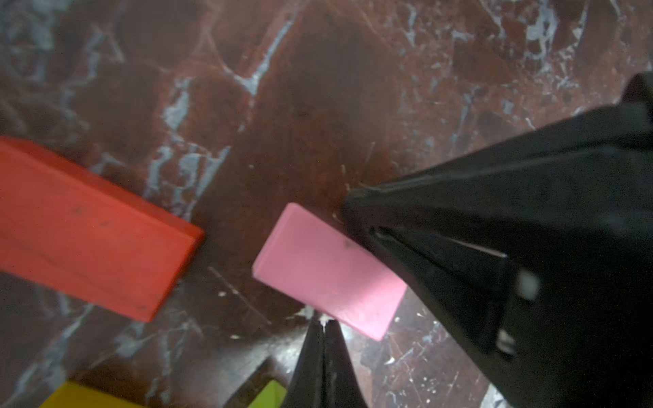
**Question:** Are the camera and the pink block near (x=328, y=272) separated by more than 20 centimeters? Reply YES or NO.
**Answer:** NO

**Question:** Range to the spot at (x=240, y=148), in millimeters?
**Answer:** 91 millimeters

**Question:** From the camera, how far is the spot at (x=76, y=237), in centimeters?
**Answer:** 6.7 centimeters

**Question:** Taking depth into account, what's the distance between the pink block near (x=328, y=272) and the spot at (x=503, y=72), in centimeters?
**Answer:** 13.7 centimeters

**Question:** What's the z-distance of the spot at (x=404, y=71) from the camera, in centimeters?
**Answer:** 10.8 centimeters

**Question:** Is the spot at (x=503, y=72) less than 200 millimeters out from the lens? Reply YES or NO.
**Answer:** YES

